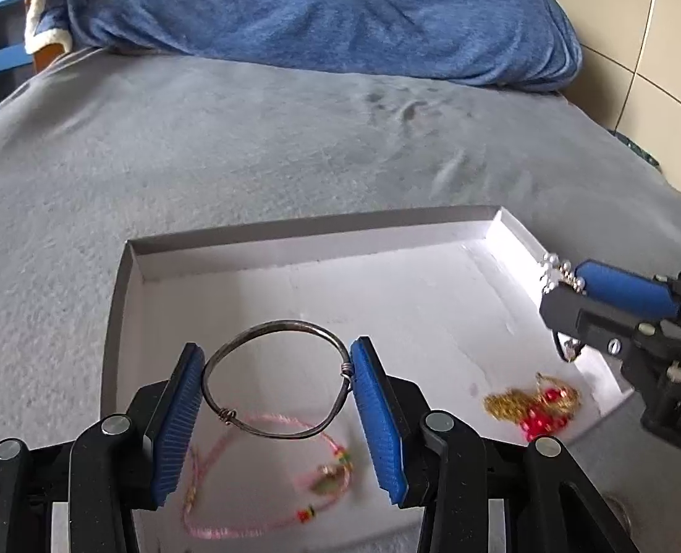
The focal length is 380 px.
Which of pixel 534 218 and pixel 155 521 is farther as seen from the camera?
pixel 534 218

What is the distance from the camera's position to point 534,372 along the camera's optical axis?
228 millimetres

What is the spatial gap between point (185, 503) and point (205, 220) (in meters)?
0.22

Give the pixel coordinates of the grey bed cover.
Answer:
(155, 146)

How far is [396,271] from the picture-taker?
277 mm

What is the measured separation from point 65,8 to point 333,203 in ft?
2.48

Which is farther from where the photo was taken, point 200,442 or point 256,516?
point 200,442

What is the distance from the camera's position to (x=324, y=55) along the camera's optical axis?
0.72 m

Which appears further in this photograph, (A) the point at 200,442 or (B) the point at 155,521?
(A) the point at 200,442

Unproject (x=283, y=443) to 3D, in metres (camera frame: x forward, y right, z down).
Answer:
(0.176, -0.026, 0.084)

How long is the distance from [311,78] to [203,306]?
55.7 centimetres

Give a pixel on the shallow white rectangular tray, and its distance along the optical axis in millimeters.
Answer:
(311, 235), 256 millimeters

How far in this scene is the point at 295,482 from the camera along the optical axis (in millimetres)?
163

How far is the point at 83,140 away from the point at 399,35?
2.270ft

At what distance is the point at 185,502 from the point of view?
0.471ft

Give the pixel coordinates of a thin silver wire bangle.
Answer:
(275, 380)

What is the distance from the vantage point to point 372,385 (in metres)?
0.10

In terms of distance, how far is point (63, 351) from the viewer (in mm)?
182

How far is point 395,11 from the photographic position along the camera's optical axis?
72.6 centimetres

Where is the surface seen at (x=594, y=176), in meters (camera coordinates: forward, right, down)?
(0.516, 0.430, -0.155)
